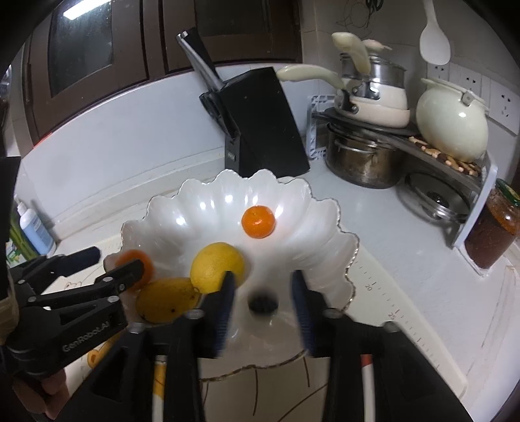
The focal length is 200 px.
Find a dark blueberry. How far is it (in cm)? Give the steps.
Position in the image: (262, 302)
Edge pixels: (247, 303), (278, 303)
Size in the image = 278 - 247 = 31 px
Real size ≈ 3.3 cm
Distance from the camera = focal length × real size / size in the image = 200 × 3.3 / 31 = 21.3 cm
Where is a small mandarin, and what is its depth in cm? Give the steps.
Position in the image: (258, 222)
Edge pixels: (251, 207), (266, 237)
Size in the image = √((266 - 251)² + (237 - 207)²) = 34 px
Real size ≈ 4.5 cm
Distance from the camera = focal length × real size / size in the image = 200 × 4.5 / 34 = 26.5 cm
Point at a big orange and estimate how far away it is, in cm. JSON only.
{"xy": [148, 266], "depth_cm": 19.4}
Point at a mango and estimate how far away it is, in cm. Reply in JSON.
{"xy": [166, 299], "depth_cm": 17.5}
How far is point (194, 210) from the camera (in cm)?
30.3
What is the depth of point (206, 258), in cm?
19.5
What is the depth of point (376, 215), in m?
0.316
